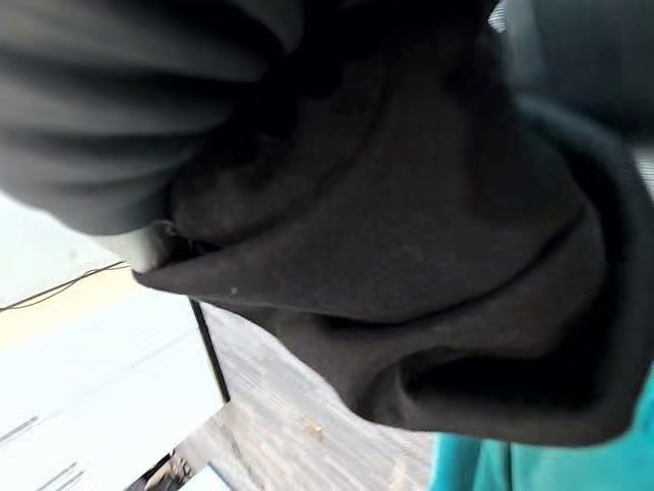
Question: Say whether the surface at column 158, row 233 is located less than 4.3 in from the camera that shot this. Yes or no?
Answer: Yes.

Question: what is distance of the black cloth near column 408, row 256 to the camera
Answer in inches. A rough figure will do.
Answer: About 2 in.

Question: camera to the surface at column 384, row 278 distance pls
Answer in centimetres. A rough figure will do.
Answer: About 6 cm.

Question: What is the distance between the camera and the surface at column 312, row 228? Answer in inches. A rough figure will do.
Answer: About 2 in.

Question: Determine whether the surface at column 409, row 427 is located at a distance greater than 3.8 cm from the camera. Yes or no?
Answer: Yes.

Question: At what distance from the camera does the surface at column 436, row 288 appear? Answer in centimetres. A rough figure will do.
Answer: About 6 cm.

